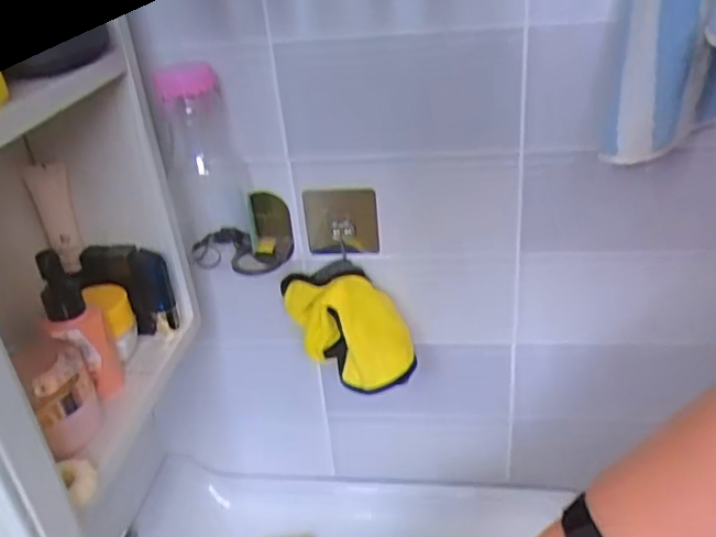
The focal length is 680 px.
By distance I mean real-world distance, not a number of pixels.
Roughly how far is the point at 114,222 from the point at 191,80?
0.482ft

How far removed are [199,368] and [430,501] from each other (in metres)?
0.318

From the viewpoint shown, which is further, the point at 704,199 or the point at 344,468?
the point at 344,468

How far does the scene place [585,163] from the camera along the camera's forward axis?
60.6cm

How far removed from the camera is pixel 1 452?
0.334 meters

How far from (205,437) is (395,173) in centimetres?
41.7

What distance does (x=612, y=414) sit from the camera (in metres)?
0.741

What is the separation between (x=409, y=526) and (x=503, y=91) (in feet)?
1.670

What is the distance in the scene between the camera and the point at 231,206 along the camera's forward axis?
64.0 cm

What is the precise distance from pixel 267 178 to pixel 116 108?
0.515ft

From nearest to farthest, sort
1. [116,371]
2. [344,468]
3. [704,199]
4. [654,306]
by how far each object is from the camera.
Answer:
[116,371]
[704,199]
[654,306]
[344,468]

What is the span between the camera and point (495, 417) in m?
0.765

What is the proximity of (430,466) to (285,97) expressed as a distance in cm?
46.6

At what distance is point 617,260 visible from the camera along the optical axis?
25.44 inches

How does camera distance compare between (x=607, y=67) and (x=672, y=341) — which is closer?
(x=607, y=67)

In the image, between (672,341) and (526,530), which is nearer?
(672,341)

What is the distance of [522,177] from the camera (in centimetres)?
61.8

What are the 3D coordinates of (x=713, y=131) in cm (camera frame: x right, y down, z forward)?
(29.1, -11.2, 55.5)

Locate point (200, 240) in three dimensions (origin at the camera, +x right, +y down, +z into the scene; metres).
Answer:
(-0.151, -0.027, 0.652)

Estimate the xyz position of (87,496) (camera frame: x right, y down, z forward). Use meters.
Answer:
(-0.177, 0.149, 0.444)

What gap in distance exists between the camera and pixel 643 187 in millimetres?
601

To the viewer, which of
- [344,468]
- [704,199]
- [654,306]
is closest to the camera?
[704,199]

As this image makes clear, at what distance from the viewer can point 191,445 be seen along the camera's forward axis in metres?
0.837
